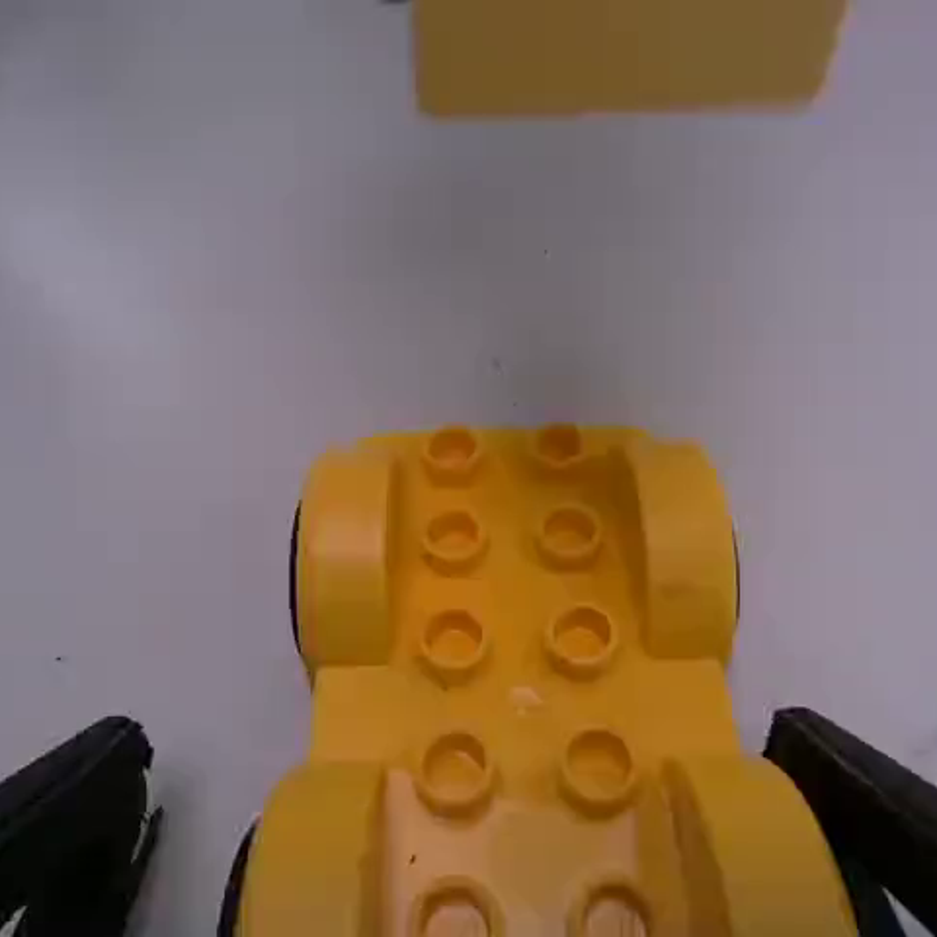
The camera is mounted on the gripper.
claw tip to the paler yellow block near <526, 770> distance (cm)	1.1
